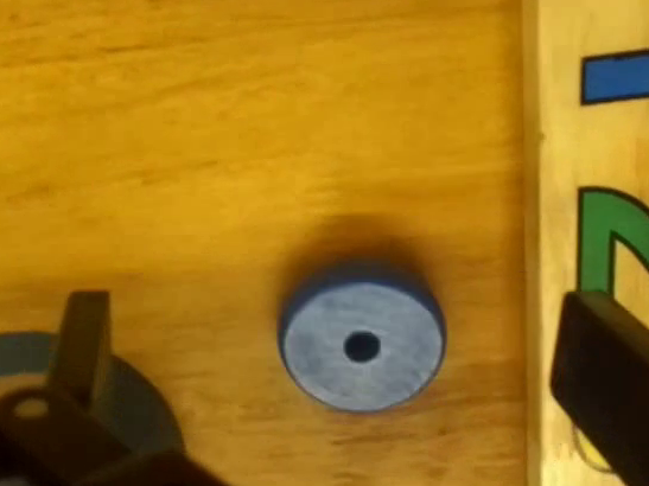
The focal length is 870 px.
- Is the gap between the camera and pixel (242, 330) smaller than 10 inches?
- Yep
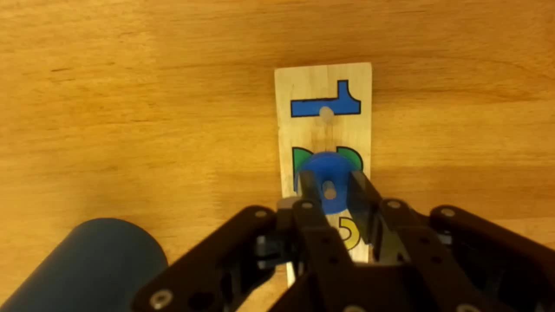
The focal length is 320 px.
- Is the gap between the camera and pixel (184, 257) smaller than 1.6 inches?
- Nope
